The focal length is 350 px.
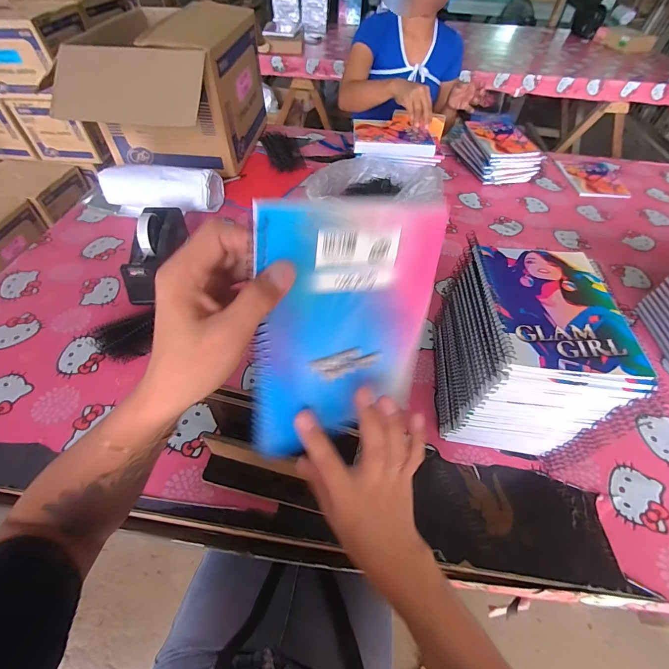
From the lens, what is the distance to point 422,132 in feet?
3.06

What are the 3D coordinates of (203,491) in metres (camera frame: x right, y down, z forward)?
(-0.178, 0.213, 0.486)

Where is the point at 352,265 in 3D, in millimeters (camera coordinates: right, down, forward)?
(13, -49, 244)

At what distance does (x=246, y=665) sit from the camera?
44.0 cm

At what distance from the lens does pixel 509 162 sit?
3.277ft

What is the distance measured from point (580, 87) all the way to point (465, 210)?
5.449 ft

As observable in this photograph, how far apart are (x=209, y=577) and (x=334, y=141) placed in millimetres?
1219

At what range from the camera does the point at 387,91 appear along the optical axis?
96.0cm

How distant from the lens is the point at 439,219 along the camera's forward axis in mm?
259

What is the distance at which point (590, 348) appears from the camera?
1.254 ft

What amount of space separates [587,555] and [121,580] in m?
1.39

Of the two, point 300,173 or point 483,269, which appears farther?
point 300,173

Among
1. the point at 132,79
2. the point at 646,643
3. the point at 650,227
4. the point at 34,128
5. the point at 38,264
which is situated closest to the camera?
the point at 38,264

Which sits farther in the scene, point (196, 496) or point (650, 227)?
point (650, 227)

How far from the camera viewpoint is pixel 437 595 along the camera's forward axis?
30.9 cm

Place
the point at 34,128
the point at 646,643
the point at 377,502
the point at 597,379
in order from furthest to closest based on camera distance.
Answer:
the point at 34,128, the point at 646,643, the point at 597,379, the point at 377,502

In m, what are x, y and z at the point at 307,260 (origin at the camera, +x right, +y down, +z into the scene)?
(-0.017, -0.049, 0.229)

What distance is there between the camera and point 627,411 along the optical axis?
1.311ft

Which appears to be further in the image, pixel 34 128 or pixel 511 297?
pixel 34 128

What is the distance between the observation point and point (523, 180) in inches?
41.43

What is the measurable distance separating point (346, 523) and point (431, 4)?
1504 mm

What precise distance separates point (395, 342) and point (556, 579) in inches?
15.64

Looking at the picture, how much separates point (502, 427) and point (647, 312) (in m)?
0.48
